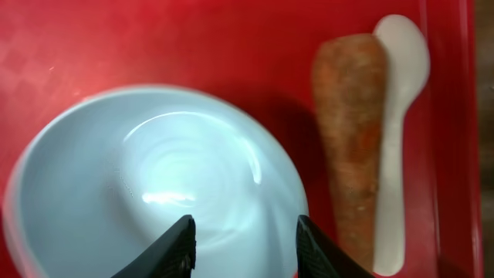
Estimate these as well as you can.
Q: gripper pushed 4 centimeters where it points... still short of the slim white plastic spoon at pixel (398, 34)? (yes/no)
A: yes
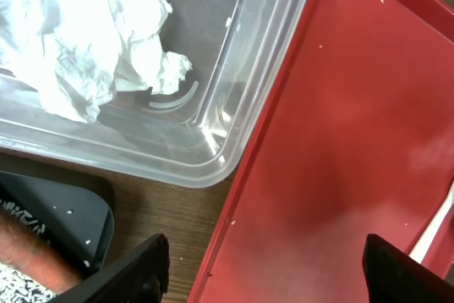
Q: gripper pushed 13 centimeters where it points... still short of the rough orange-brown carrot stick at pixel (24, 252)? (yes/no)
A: no
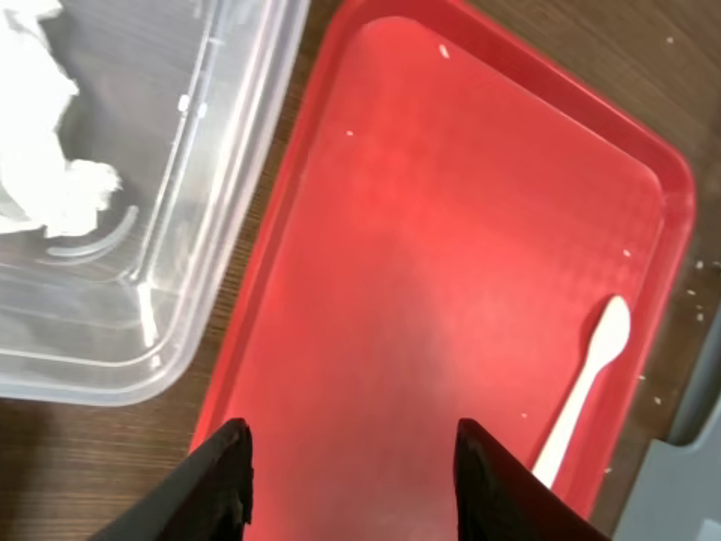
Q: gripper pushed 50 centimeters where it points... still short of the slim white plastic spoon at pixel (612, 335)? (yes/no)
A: no
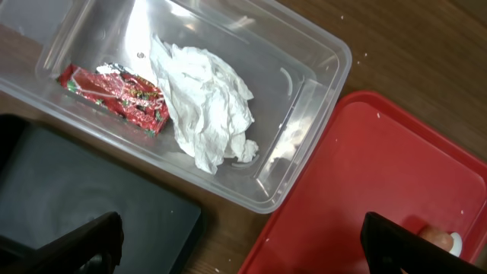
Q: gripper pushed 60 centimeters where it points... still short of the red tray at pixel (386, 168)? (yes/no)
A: no
